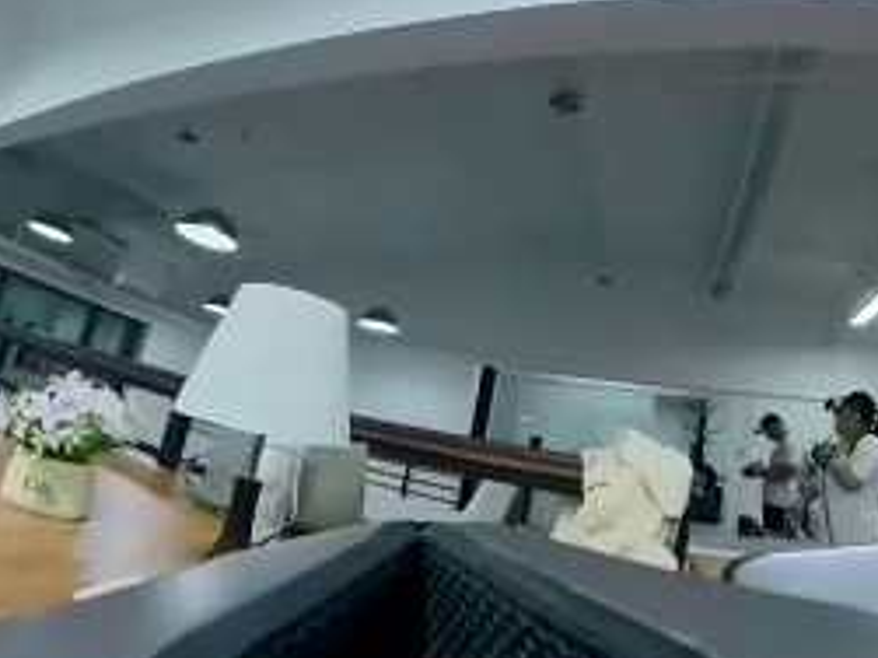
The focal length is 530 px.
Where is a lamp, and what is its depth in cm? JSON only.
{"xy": [271, 376], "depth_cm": 54.2}
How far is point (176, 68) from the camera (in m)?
2.033
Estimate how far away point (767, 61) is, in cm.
249.8
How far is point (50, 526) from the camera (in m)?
0.538
